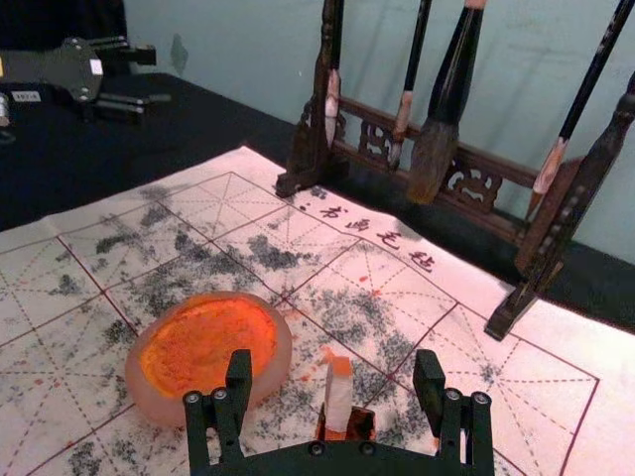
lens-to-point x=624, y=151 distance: 13.1in
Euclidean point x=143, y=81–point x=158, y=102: 19.3in
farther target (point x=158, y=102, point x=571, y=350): point x=158, y=102
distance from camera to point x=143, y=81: 29.4in
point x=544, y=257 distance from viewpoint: 10.3in
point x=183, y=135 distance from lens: 21.7in
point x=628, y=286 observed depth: 13.1in
